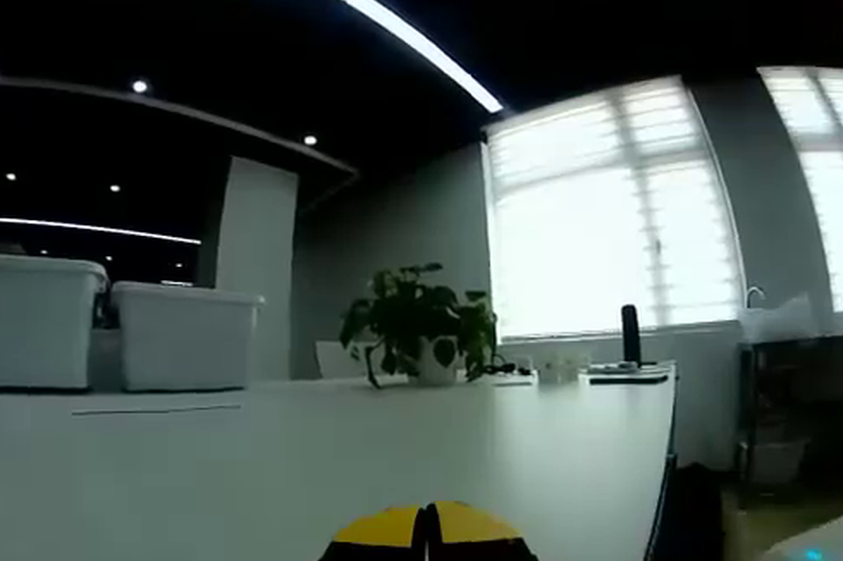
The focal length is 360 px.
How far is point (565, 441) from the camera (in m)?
0.286
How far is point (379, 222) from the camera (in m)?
3.350
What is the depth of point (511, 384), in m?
0.863
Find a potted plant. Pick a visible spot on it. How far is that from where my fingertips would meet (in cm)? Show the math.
Where the fingertips would meet: pixel (420, 468), depth ≈ 12.4 cm
Potted plant: pixel (429, 331), depth ≈ 90.6 cm
Forward = object depth - fingertip depth = 90.6 - 12.4 = 78.2 cm
Right of the fingertips ≈ 0.6 cm
Down from the fingertips ≈ -4.4 cm
Total distance = sqrt(forward^2 + right^2 + down^2) = sqrt(78.2^2 + 0.6^2 + (-4.4)^2) = 78.3 cm
